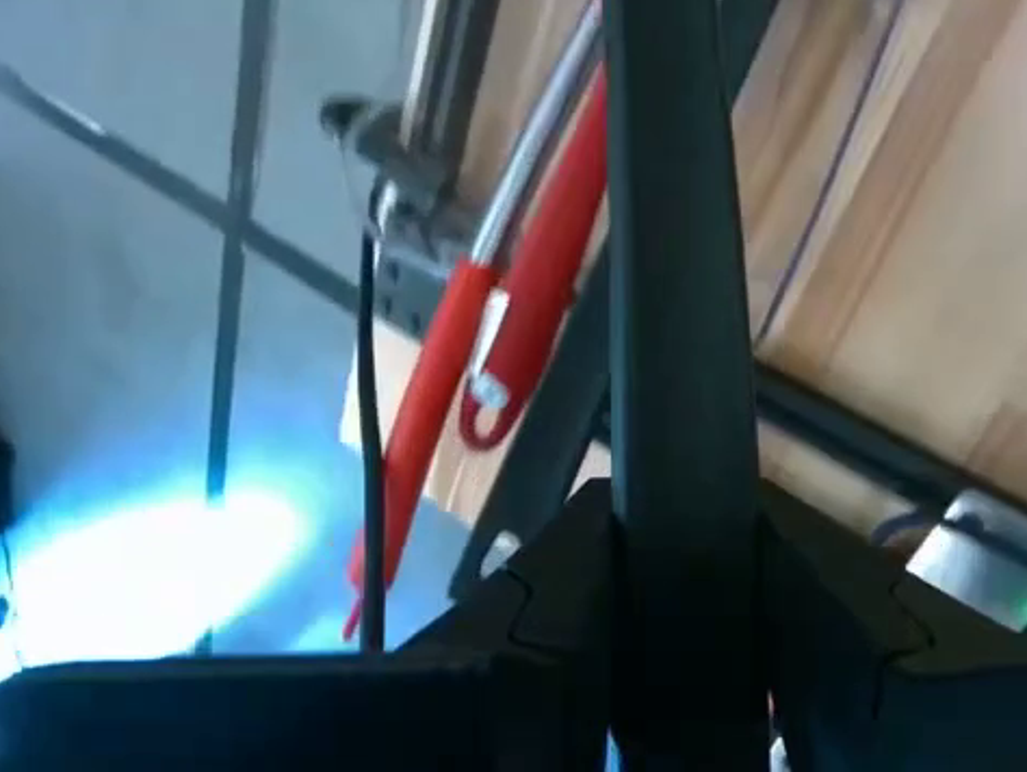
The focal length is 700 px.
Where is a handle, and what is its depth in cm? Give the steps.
Location: (555, 237)
Opposite edges: (515, 250), (577, 271)
Span in pixels = √((577 − 515)² + (271 − 250)²) = 65 px
Real span ≈ 2.1 cm
Distance = focal length × real span / span in pixels = 700 × 2.1 / 65 = 22.6 cm
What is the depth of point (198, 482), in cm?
206.2
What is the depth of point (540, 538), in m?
0.08
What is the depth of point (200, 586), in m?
2.24
